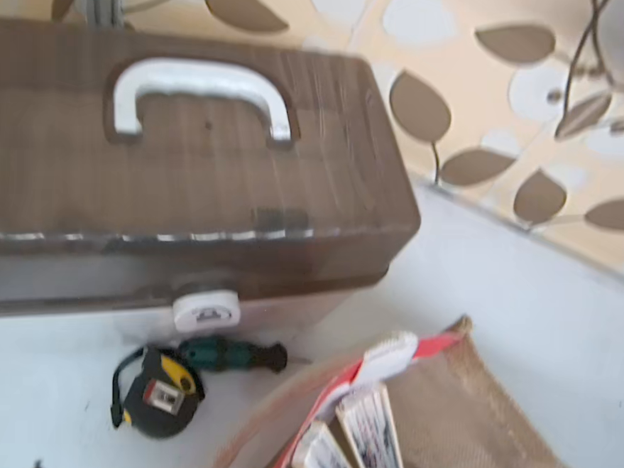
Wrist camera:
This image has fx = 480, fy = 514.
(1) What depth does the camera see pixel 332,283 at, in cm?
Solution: ~38.0 centimetres
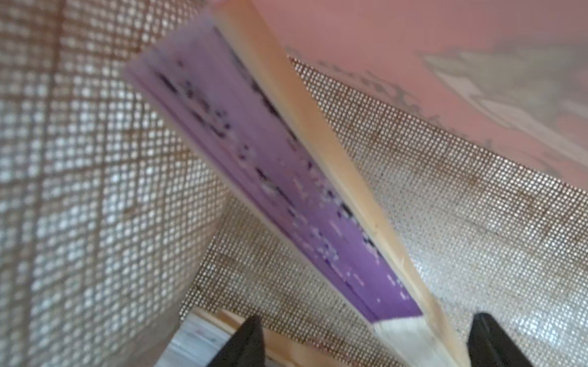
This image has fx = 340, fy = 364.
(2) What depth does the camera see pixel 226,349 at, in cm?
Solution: ~9.0 centimetres
